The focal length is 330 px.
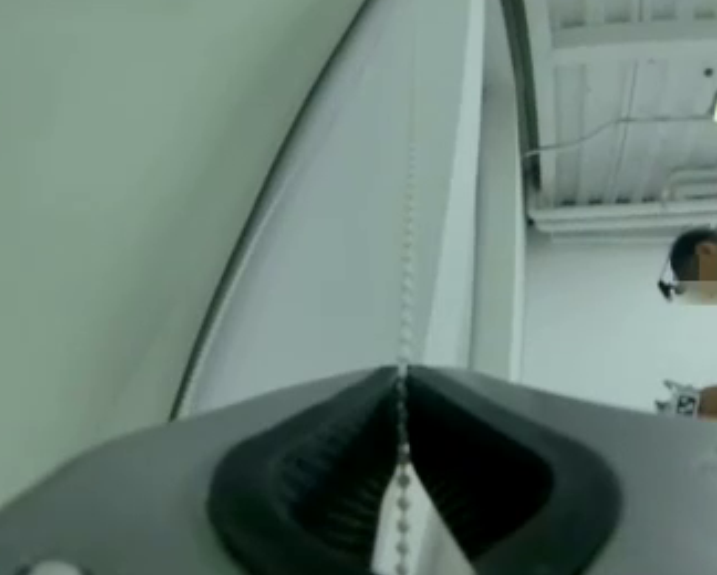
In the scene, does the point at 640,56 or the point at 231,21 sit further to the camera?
the point at 640,56

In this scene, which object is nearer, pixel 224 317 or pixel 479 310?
pixel 224 317

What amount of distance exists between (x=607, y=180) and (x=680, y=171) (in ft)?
1.699

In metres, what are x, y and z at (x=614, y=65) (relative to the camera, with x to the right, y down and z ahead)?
(1.278, -1.039, 1.136)

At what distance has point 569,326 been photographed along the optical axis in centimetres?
205.5

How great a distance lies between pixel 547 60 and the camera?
3.709 ft

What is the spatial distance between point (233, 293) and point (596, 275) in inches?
99.38

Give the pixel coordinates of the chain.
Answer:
(406, 306)

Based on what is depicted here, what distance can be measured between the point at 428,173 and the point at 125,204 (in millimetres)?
254

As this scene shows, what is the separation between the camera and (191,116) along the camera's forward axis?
0.237 meters

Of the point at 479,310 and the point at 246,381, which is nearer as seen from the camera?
the point at 246,381

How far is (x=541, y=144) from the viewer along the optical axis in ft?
5.389

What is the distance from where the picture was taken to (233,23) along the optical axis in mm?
245

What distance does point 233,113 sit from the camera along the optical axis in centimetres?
27.6

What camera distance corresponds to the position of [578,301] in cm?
207.8

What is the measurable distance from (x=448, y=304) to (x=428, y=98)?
23.4cm

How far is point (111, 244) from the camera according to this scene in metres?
0.206

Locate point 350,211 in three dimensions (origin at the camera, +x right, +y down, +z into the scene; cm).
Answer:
(-0.8, -7.2, 31.1)
